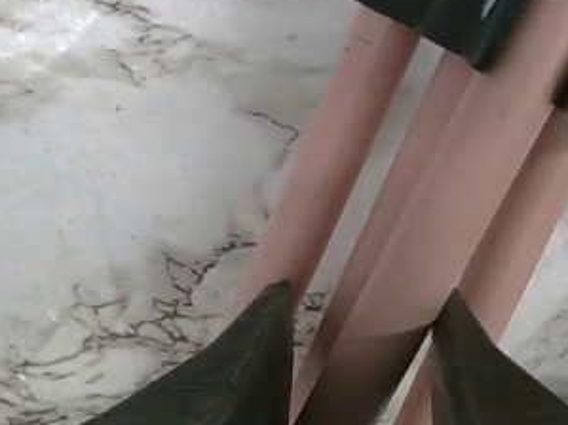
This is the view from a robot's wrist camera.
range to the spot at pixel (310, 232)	6.0 inches
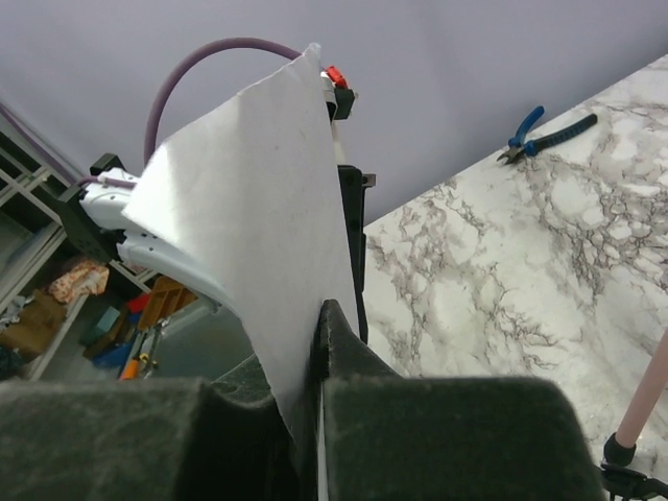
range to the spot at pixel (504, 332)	18.8 inches
